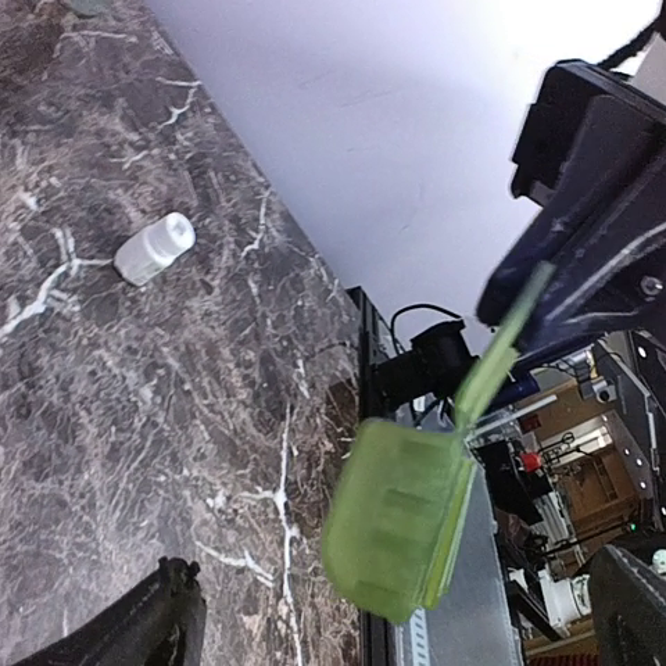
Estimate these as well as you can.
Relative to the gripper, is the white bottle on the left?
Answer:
Yes
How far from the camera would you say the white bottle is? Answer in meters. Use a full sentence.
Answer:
Relative to the camera, the white bottle sits at a depth of 0.266 m.
